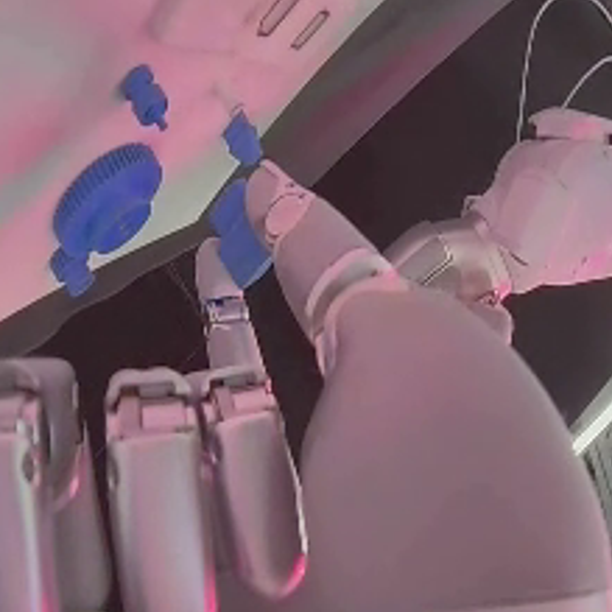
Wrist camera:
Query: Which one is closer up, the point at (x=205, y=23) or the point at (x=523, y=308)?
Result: the point at (x=205, y=23)
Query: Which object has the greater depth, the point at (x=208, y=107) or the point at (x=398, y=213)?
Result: the point at (x=398, y=213)
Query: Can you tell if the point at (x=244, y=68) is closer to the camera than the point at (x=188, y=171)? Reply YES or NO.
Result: YES
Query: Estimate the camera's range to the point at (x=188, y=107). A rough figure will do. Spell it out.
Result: eighteen centimetres
